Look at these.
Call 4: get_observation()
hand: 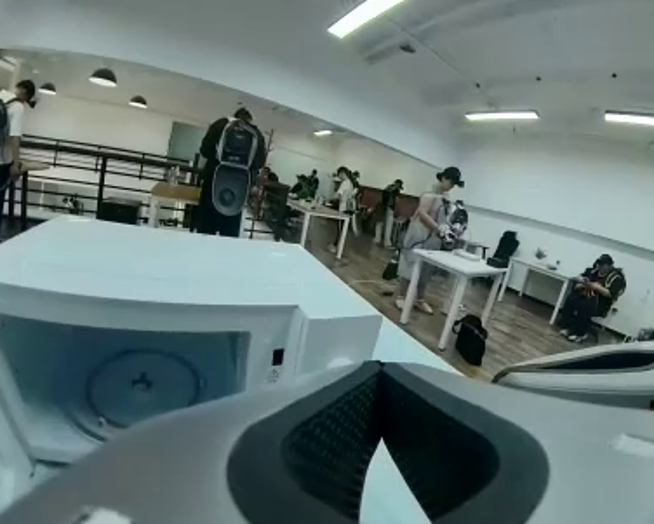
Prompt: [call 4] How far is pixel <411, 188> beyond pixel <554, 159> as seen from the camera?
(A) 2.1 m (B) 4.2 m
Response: (A)

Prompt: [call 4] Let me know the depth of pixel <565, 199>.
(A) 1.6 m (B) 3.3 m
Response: (B)

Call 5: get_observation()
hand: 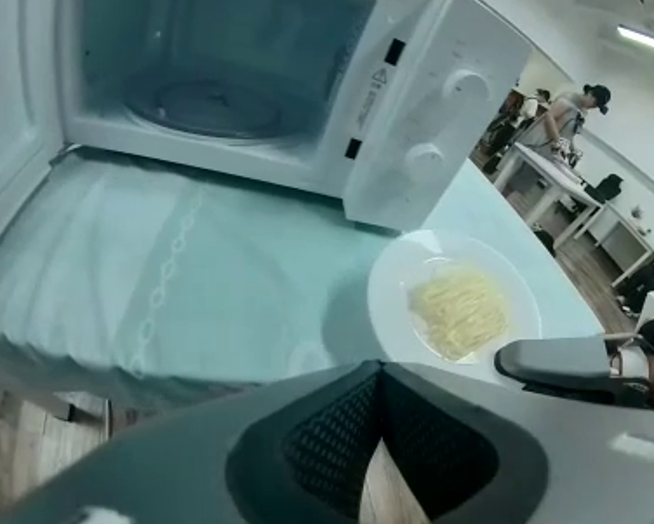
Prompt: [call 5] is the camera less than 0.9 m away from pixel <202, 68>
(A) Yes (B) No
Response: (A)

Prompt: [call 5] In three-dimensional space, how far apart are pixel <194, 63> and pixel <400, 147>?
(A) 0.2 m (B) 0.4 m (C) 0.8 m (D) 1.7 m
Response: (B)

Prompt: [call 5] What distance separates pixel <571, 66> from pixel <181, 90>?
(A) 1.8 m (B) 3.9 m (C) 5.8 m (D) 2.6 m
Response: (C)

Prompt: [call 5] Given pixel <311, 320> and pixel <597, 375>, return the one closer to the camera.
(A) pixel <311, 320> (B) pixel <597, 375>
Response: (B)

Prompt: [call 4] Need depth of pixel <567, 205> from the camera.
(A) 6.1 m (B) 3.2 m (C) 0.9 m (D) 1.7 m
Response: (B)

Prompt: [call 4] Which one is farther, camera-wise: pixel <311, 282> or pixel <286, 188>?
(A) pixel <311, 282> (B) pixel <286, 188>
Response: (B)

